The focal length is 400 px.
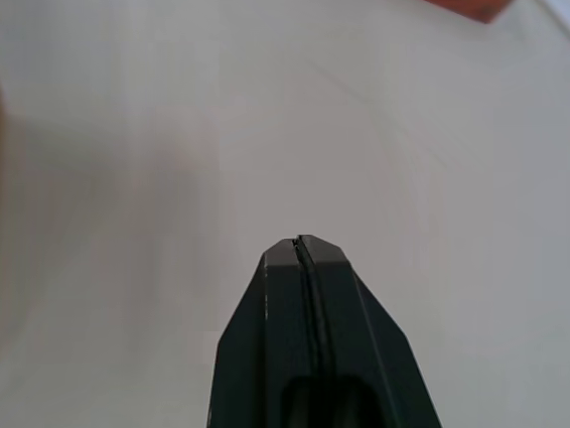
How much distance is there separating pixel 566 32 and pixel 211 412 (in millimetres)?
475

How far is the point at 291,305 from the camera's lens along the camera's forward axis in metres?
0.067

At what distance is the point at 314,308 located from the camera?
0.066 metres

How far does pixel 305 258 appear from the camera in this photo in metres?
0.077

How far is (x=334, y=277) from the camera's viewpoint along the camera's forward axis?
7.0 centimetres

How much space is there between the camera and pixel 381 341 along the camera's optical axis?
0.063m

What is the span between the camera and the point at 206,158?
183 millimetres

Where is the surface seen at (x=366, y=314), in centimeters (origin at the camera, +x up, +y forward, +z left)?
(-1.7, 6.6, -1.3)

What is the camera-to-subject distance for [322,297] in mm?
66

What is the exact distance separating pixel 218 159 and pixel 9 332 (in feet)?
0.343

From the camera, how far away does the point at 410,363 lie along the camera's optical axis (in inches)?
2.44

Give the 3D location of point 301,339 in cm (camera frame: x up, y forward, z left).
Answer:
(-1.9, 6.1, -0.2)

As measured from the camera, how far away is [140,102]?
181 mm

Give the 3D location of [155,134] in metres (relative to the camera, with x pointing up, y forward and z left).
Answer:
(0.036, 0.178, 0.058)
